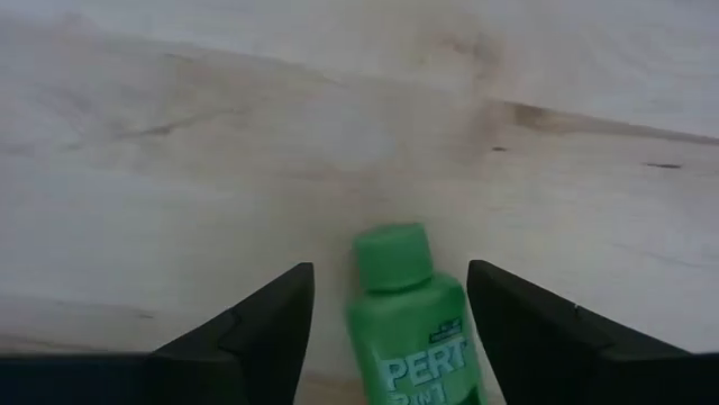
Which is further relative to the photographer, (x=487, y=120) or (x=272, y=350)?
(x=487, y=120)

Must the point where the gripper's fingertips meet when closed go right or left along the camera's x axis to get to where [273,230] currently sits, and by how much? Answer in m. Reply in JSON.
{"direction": "left", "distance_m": 0.041}

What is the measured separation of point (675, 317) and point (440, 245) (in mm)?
99

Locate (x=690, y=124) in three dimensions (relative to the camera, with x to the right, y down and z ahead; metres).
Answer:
(0.125, -0.031, 0.137)

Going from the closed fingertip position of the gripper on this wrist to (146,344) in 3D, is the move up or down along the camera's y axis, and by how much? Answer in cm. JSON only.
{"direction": "down", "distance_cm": 2.9}

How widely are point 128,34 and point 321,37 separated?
0.064m

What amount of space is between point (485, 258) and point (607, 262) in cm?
4.8

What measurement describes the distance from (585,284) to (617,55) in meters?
0.085

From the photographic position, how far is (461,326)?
11.1 cm

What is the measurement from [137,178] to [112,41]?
46 millimetres

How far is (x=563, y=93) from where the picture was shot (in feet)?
0.433

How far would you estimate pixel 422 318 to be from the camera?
0.107m

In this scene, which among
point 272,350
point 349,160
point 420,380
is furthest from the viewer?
point 349,160

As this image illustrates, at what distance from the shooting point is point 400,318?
0.107 metres

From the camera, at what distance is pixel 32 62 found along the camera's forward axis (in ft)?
0.386

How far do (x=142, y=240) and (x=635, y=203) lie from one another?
0.180m

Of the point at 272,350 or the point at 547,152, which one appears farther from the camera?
the point at 547,152

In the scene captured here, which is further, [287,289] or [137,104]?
[137,104]

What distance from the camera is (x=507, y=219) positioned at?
133 millimetres

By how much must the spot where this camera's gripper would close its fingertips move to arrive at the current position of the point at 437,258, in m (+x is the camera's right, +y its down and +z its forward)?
(0.017, 0.000, 0.022)

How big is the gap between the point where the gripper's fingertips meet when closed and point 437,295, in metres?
0.015

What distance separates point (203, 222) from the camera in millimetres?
125

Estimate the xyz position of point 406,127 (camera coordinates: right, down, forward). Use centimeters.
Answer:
(1.6, -2.8, 12.8)

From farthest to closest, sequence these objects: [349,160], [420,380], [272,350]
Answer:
1. [349,160]
2. [420,380]
3. [272,350]

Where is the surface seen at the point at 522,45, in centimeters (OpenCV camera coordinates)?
(5.8, -5.8, 13.0)

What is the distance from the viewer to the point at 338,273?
12.9cm

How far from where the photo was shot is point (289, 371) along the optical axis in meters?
0.081
